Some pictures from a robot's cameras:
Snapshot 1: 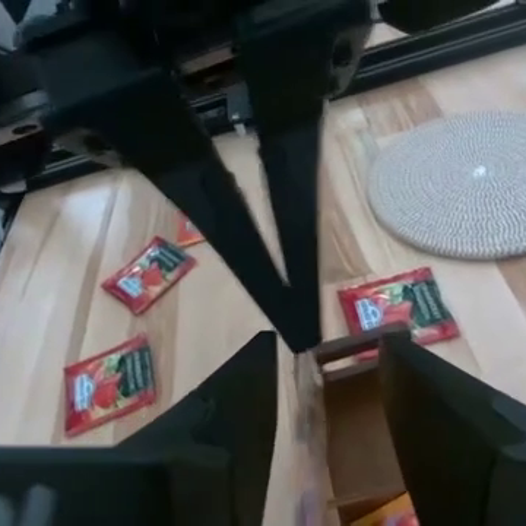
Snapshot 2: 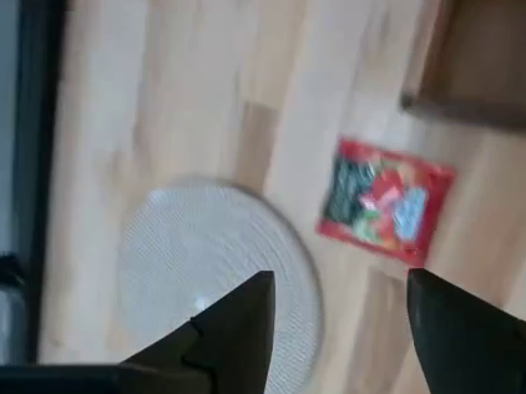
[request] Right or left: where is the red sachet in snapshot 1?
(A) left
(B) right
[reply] (A)
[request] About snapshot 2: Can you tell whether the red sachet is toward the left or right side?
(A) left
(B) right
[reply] (B)
